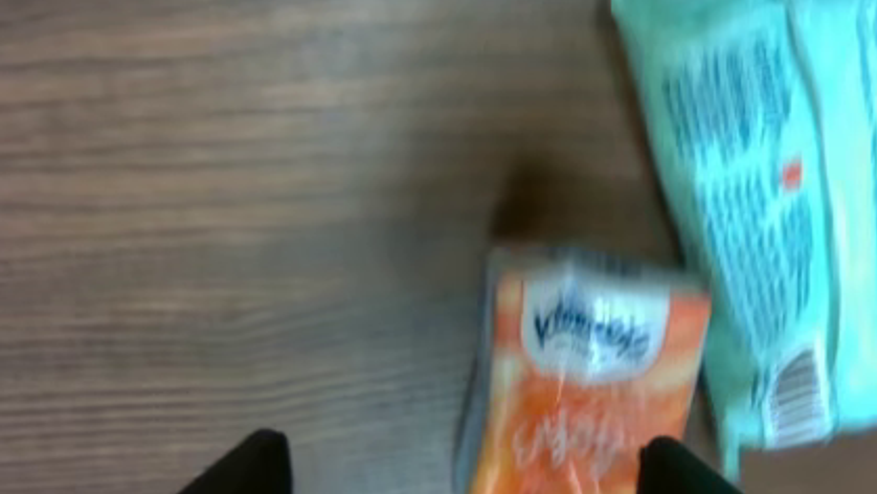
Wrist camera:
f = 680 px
The camera sees the packet located at (595, 319) at a depth of 142 millimeters.
Measured from the camera, the white barcode label located at (796, 400) is 163 millimeters away.
A gripper closing on the white barcode label located at (796, 400) needs an opening of about 15 millimeters.
